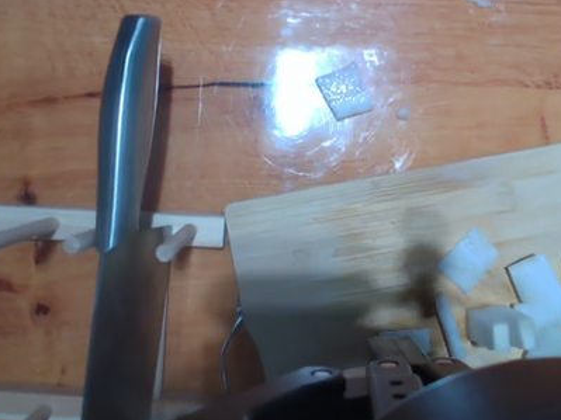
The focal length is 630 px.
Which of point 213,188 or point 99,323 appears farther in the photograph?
point 213,188

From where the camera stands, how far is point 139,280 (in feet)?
1.17

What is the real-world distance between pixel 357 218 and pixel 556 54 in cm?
16.7

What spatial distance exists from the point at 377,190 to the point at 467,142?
0.229 ft

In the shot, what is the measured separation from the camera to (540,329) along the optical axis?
0.39 metres

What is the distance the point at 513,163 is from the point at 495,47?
0.08 m

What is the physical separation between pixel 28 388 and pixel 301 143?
0.24 m

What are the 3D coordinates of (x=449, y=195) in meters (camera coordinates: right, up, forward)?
(0.106, 0.009, 0.397)

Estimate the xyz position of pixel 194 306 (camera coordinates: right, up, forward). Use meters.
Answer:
(-0.056, -0.063, 0.416)

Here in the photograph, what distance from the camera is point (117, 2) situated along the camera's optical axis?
0.41 meters

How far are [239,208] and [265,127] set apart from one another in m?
0.06

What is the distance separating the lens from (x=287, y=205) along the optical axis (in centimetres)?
39.7

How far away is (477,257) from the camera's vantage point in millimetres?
397

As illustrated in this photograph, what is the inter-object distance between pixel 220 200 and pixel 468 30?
0.19 m

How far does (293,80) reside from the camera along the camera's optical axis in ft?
1.34

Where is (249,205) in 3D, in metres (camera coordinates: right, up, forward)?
(-0.019, 0.003, 0.396)

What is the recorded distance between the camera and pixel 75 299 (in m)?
0.42

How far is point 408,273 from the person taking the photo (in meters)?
0.40

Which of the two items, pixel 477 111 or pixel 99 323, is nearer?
pixel 99 323

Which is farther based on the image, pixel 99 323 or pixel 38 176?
pixel 38 176

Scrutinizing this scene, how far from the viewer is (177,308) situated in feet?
1.37
